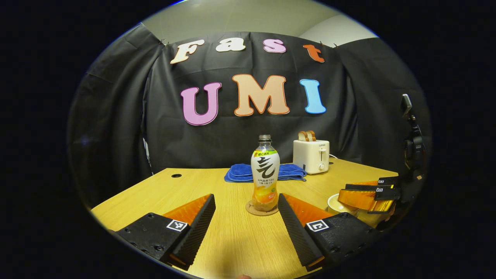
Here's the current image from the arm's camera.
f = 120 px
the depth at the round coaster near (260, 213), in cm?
I'd estimate 24.9 cm.
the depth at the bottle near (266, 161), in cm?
I'd estimate 23.3 cm.
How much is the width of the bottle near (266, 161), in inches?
About 2.1 in across.
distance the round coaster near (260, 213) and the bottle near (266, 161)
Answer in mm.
Just about 153 mm.
